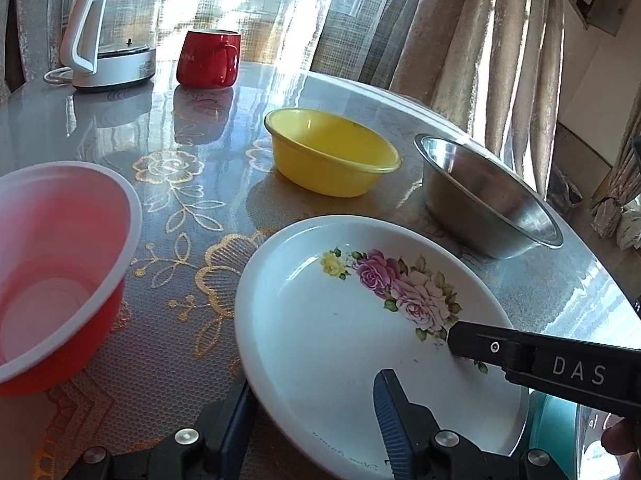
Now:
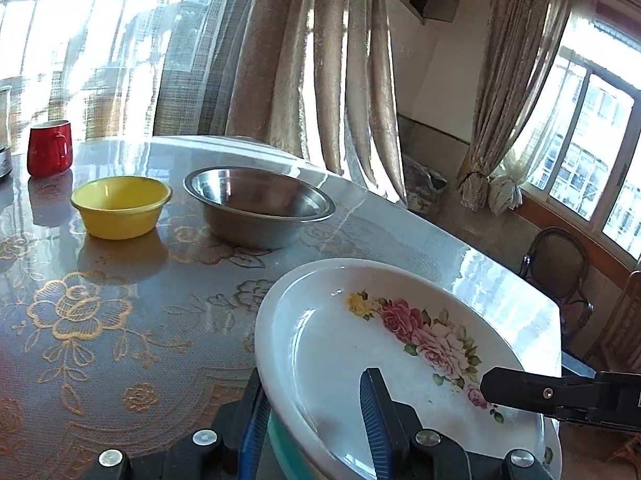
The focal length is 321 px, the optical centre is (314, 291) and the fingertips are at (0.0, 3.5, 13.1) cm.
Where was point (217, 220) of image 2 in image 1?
[444, 201]
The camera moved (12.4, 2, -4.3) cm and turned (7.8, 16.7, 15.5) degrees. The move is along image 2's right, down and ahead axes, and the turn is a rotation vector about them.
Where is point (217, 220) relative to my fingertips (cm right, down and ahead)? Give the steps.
Same point in image 1: (444, 201)
Lens distortion: too large to triangulate
Estimated depth ≈ 30.7 cm
Right of the camera ≈ -9.7 cm
Down from the camera ≈ -7.2 cm
From the fingertips = (right, down, depth) - fingertips = (-9.7, -7.2, 30.7) - (0.0, 3.5, 13.1) = (-9.7, -10.7, 17.6) cm
Between the fingers? no
